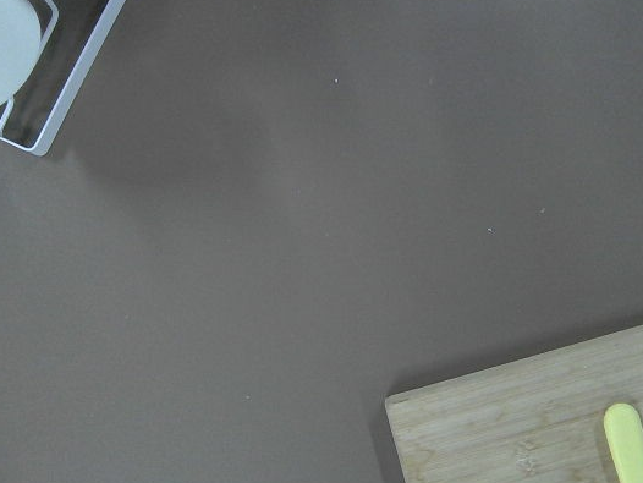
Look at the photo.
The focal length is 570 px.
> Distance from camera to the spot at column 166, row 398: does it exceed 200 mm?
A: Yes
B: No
A: Yes
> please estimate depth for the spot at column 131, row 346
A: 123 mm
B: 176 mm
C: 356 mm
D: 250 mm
C: 356 mm
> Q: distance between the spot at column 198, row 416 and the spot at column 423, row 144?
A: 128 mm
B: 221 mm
B: 221 mm
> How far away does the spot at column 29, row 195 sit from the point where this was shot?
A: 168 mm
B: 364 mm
B: 364 mm
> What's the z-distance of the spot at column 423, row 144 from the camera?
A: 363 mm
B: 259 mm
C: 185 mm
A: 363 mm
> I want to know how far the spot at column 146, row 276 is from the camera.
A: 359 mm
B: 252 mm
A: 359 mm
